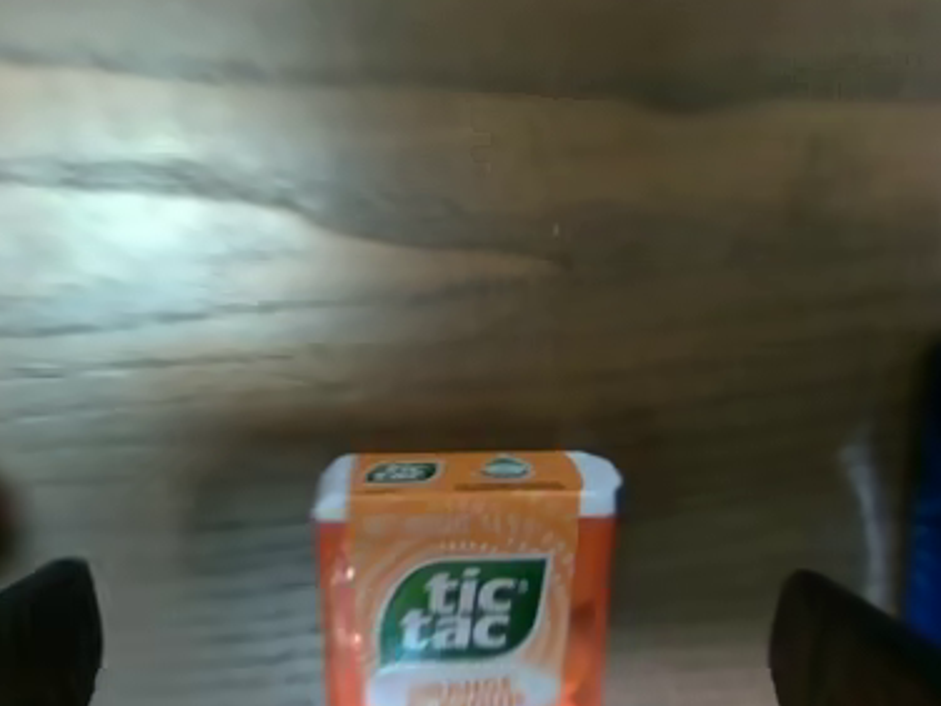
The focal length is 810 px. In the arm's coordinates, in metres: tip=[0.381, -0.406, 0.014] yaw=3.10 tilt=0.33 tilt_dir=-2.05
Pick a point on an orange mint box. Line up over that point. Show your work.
Orange mint box: at (469, 607)
Going straight down, the gripper lands at: (420, 620)
Error right in the picture: about 0.006 m
Error up in the picture: about 0.002 m
Picture right, in the arm's axes = (cos(yaw), sin(yaw)) = (cos(3.10), sin(3.10)) = (-0.999, 0.042)
Picture up, in the arm's axes = (-sin(yaw), cos(yaw)) = (-0.042, -0.999)
Move = error right * picture right + error up * picture up = 0.006 * (-0.999, 0.042) + 0.002 * (-0.042, -0.999) = (-0.006, -0.002) m
Target = tip + move = (0.381, -0.406) + (-0.006, -0.002) = (0.375, -0.408) m
Distance to move = sqrt((-0.006)^2 + (-0.002)^2) = 0.006 m
Lined up already (within 0.02 m)? 0.006 < 0.02, so yes
